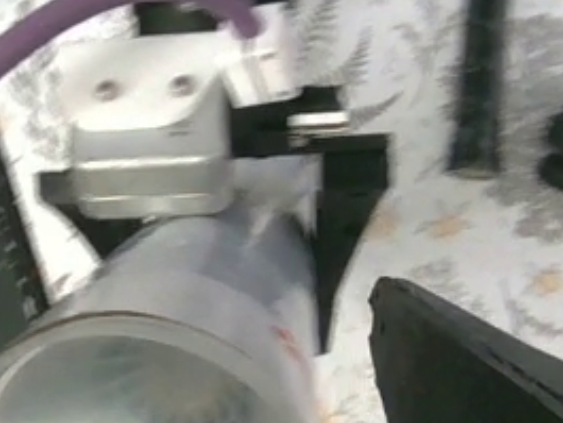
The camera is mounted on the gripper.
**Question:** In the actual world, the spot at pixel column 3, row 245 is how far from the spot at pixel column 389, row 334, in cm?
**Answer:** 43.5 cm.

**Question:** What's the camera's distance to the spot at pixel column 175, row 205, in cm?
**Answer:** 24.4 cm.

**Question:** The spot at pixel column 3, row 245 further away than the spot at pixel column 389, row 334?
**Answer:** Yes.

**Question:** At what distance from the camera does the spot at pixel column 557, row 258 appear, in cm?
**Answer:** 54.8 cm.

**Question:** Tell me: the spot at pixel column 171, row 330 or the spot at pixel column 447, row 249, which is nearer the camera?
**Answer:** The spot at pixel column 171, row 330.

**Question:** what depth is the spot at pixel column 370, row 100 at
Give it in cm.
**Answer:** 55.6 cm.

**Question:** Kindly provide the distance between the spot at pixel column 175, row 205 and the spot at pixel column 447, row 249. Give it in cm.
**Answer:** 32.7 cm.

